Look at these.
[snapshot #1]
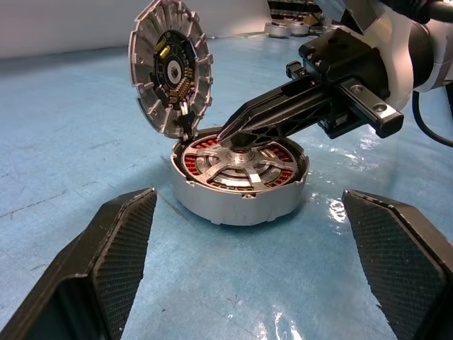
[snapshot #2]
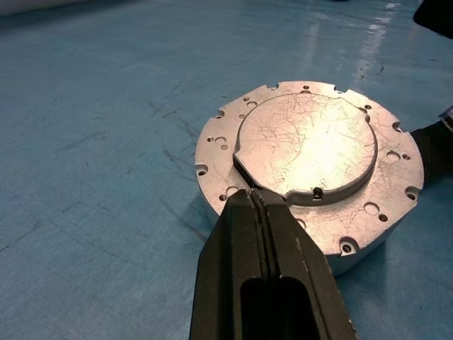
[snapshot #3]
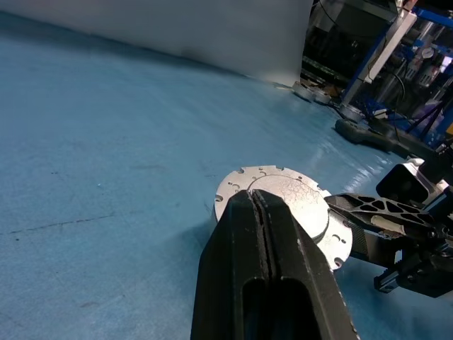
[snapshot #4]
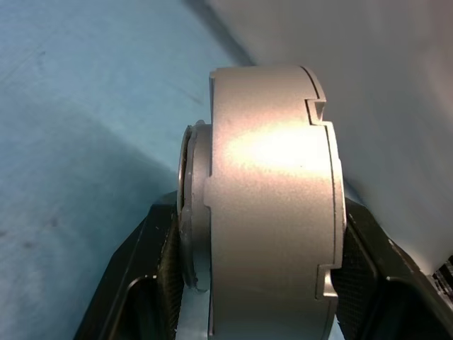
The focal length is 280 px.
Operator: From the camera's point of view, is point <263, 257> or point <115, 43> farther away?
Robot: point <115, 43>
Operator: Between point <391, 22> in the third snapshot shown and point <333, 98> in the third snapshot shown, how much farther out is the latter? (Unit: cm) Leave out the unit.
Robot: 16.1
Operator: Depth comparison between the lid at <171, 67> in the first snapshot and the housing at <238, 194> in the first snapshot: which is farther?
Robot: lid
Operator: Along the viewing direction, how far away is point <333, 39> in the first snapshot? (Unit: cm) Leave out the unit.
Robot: 17.0
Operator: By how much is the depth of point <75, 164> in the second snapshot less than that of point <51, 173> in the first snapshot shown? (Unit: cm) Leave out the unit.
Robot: 3.0
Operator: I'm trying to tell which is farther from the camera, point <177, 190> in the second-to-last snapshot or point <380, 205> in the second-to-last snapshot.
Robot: point <177, 190> in the second-to-last snapshot
